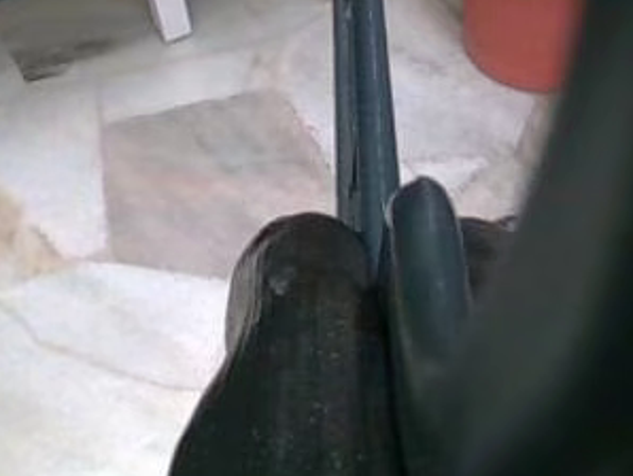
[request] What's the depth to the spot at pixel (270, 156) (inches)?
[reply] 39.6 in
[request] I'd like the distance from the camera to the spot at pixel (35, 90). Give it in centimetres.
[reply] 107.1 cm
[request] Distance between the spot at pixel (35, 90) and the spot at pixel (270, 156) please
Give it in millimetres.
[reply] 317 mm
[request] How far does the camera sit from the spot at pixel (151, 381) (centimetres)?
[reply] 86.9 cm
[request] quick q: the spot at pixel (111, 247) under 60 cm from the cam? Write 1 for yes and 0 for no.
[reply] 0
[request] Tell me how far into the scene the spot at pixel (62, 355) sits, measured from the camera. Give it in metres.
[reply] 0.888 m
